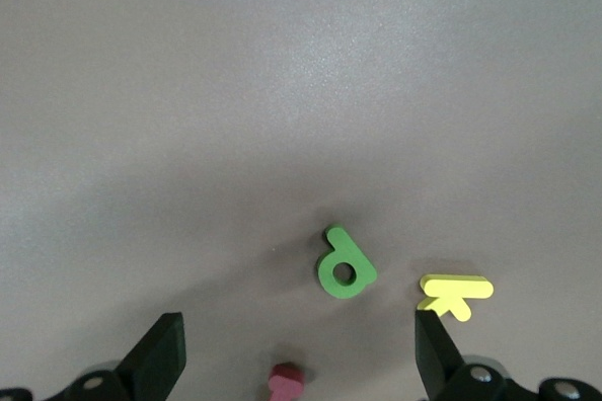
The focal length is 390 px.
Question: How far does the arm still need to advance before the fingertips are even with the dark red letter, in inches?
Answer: 0.5 in

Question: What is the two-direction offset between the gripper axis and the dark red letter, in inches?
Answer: Left: 0.4 in / down: 1.6 in

